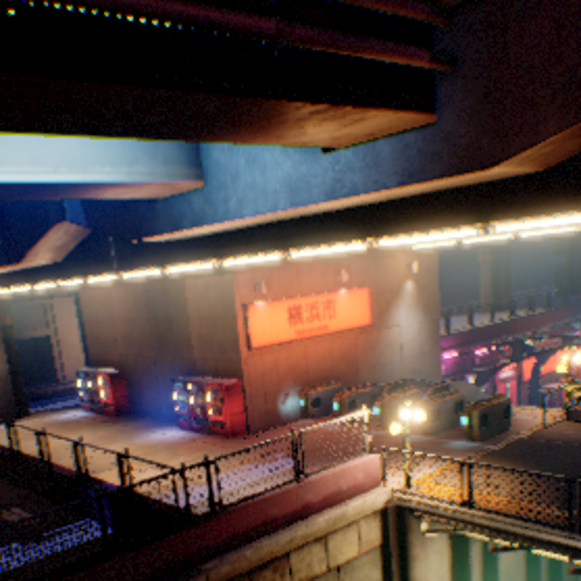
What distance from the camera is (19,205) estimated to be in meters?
20.6

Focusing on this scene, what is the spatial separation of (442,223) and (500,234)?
15.7m

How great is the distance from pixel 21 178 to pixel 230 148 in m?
3.84

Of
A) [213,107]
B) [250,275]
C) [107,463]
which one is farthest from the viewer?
[250,275]

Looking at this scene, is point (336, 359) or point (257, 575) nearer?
point (257, 575)

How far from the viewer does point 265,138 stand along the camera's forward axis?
10.1 m

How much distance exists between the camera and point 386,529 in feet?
54.0

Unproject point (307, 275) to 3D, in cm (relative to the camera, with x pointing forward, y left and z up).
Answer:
(2661, -60, 37)

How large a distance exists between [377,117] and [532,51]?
6.35 feet

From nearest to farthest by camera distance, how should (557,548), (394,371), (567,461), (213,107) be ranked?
(213,107)
(557,548)
(567,461)
(394,371)

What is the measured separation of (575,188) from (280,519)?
8.93 m

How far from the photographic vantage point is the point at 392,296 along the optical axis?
30.2m

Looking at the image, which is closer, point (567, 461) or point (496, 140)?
point (496, 140)

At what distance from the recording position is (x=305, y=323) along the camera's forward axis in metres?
26.2

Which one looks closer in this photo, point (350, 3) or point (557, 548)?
point (350, 3)

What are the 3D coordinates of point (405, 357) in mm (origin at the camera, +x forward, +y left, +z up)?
(30676, -5180, -3198)

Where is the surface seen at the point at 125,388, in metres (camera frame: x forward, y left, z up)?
(30.48, 7.69, -4.63)

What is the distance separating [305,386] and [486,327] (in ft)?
67.9

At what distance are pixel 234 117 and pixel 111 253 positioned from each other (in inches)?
482

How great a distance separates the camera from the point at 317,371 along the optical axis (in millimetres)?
26791

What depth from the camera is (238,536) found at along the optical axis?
13.6 m

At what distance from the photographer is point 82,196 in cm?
1384

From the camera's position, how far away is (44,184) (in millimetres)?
11755
